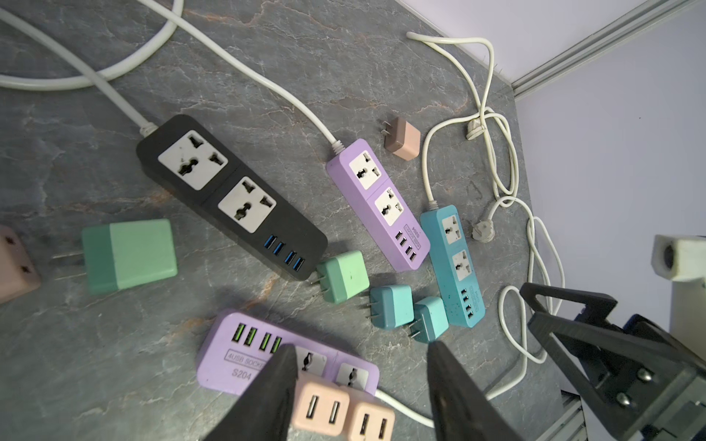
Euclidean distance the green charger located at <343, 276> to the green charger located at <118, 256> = 6.8 in.
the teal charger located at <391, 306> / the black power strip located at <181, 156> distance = 9.3 in.
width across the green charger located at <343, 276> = 2.0 in.
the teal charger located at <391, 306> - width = 2.0 in.
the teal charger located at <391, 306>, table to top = 1.1 in.
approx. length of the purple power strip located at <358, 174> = 6.2 in.
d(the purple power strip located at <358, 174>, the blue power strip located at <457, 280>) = 7.6 in.
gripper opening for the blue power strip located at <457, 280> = 2.2 in.
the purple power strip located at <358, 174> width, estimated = 2.3 in.
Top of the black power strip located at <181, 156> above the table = 1.2 in.
